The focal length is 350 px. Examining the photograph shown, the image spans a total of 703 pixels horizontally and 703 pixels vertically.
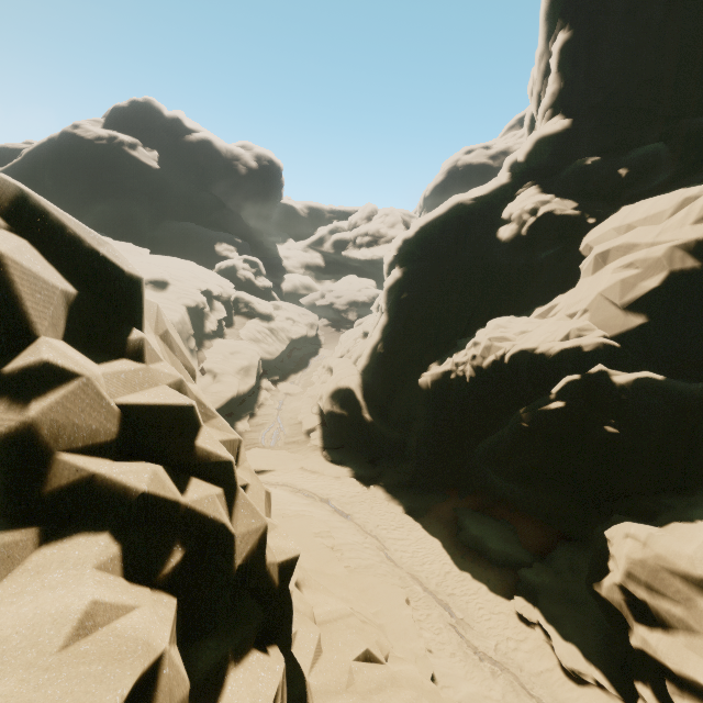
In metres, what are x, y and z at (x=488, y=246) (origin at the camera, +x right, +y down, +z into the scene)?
(8.98, -6.89, 23.08)

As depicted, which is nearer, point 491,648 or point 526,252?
point 491,648

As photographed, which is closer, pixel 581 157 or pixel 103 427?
pixel 103 427

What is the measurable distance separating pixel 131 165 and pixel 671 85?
6694 centimetres

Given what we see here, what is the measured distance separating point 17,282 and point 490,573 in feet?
63.2

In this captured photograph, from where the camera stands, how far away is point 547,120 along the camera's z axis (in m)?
25.0

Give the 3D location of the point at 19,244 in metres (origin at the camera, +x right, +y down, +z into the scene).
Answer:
(-2.19, -0.70, 2.31)

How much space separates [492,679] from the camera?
11625 millimetres

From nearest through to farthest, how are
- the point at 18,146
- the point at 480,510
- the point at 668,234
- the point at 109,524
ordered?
the point at 109,524 → the point at 668,234 → the point at 480,510 → the point at 18,146

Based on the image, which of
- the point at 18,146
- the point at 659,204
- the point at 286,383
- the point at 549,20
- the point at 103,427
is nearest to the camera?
the point at 103,427

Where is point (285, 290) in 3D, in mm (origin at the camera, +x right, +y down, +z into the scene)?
(-14641, -13431, 77438)

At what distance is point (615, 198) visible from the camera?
19750mm

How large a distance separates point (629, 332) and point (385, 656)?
14618 millimetres

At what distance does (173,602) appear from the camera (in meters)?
2.14

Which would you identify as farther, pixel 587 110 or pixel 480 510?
pixel 587 110

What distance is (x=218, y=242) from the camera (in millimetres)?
58781

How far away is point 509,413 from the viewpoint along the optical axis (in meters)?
18.0

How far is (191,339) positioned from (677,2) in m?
38.9

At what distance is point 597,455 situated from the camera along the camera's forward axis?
13422mm

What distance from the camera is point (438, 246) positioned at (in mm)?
25797

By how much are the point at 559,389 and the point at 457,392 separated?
5788mm

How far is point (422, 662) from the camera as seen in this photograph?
10.9m

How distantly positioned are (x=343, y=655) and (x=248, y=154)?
8761cm
